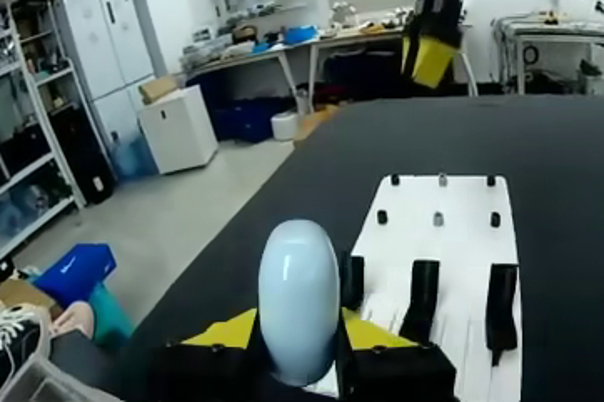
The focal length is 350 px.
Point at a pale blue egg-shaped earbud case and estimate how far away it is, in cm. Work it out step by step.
Location: (297, 272)
Edge pixels: (259, 303), (337, 303)
Size in pixels = 337 - 259 = 78 px
Actual size ~ 2.3 cm
Distance from the camera = focal length * actual size / size in pixels = 350 * 2.3 / 78 = 10.3 cm
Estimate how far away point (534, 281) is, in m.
0.25
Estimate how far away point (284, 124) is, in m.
2.85
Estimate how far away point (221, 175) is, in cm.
254.8
